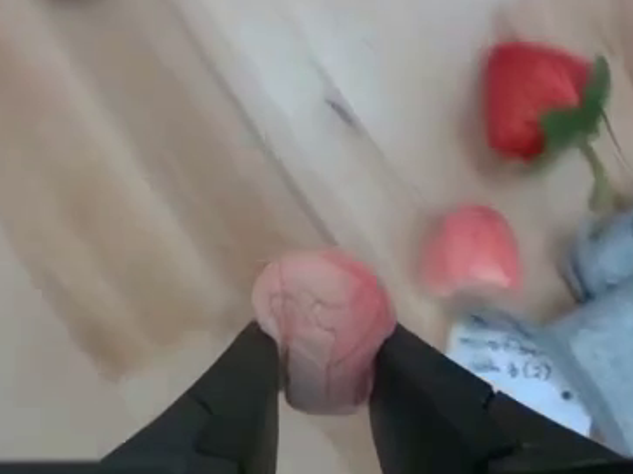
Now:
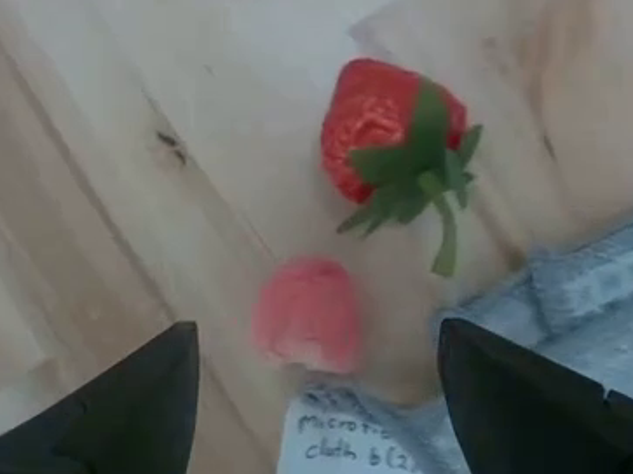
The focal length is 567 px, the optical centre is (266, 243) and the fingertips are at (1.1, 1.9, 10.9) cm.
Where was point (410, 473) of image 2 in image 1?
[543, 381]
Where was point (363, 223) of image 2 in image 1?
[510, 173]
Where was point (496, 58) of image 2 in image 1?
[603, 39]
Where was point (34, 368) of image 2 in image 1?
[216, 313]
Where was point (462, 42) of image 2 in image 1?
[578, 24]
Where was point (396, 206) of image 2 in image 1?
[550, 159]
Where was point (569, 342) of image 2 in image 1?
out of view
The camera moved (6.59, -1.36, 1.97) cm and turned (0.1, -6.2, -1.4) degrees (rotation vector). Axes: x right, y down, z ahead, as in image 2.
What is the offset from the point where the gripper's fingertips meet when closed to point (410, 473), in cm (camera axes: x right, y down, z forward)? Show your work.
Same point in image 1: (543, 381)
Lens distortion: small
Without the rotation = (543, 381) rotated by (-0.1, 6.2, 1.4) degrees = (620, 399)
Parallax in x = 620 - 410 = 210 px
Pixels from centre = 620 - 266 = 354 px
Depth = (focal length × move right - pixels from centre × move ahead) / parallax = (567 × 6.59 - 354 × 1.97) / 210 = (3736.53 - 697.38) / 210 = 3039.15 / 210 = 14.5 cm
Right of the camera = (x - centre x) × depth / focal length = (410 - 266) × 14.5 / 567 = 3.7 cm
Down from the camera = (y - centre y) × depth / focal length = (473 - 243) × 14.5 / 567 = 5.9 cm
From the fingertips = (right, down, depth) - fingertips = (3.7, 5.9, 14.5) - (1.1, 1.9, 10.9) = (2.6, 4.0, 3.6) cm
Is that point where the fingertips would close? no
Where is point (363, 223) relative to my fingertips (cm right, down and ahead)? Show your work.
Same point in image 1: (510, 173)
Lens distortion: small
Without the rotation = (510, 173) rotated by (-0.1, 6.2, 1.4) degrees = (588, 177)
Parallax in x = 588 - 363 = 225 px
Pixels from centre = 588 - 266 = 322 px
Depth = (focal length × move right - pixels from centre × move ahead) / parallax = (567 × 6.59 - 322 × 1.97) / 225 = (3736.53 - 634.34) / 225 = 3102.19 / 225 = 13.8 cm
Right of the camera = (x - centre x) × depth / focal length = (363 - 266) × 13.8 / 567 = 2.4 cm
Down from the camera = (y - centre y) × depth / focal length = (223 - 243) × 13.8 / 567 = -0.5 cm
From the fingertips = (right, down, depth) - fingertips = (2.4, -0.5, 13.8) - (1.1, 1.9, 10.9) = (1.3, -2.4, 2.9) cm
Is that point where the fingertips would close? no
